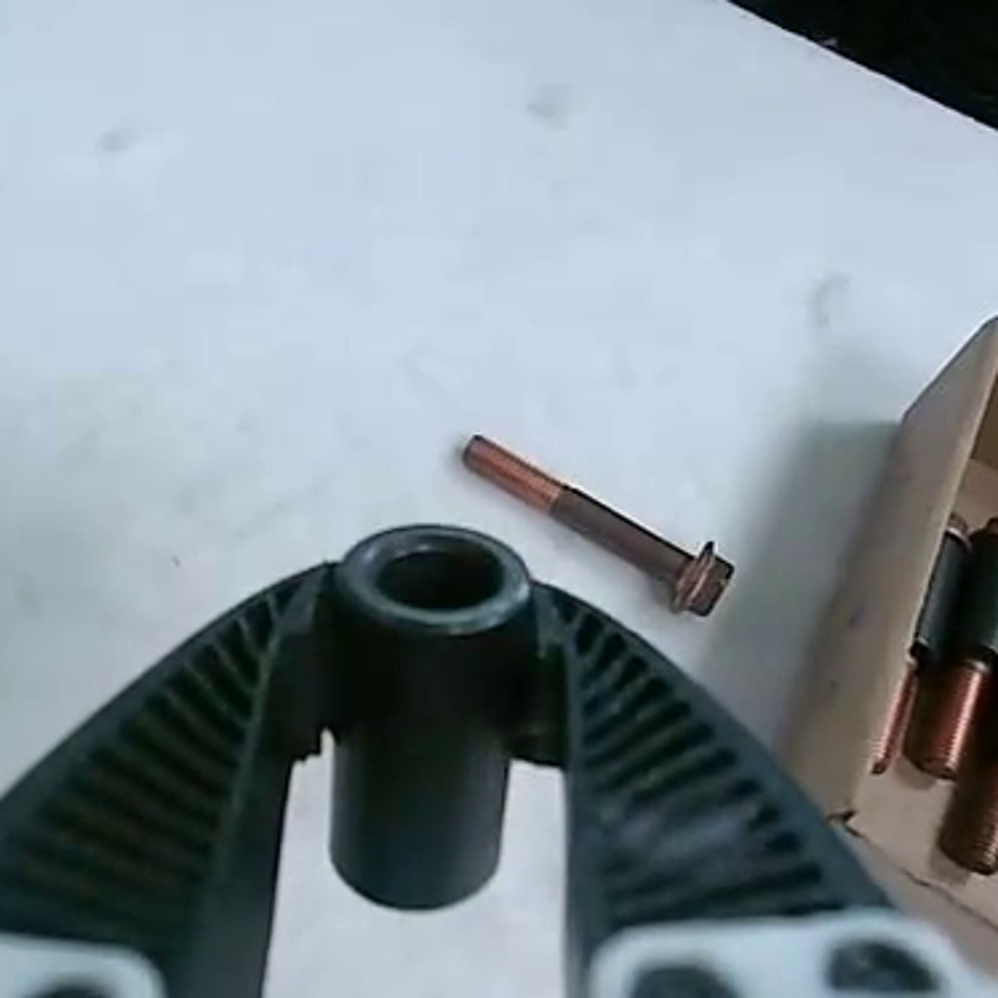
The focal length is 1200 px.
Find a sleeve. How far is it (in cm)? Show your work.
Position in the image: (428, 791)
Edge pixels: (430, 526), (451, 904)
Size in pixels = √((451 − 430)² + (904 − 526)²) = 379 px
Real size ≈ 4.2 cm
Depth = focal length × real size ÷ size in pixels = 1200 × 4.2 ÷ 379 = 13.3 cm
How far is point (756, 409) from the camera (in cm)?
34.8
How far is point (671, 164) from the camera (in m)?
0.400
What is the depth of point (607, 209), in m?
0.383
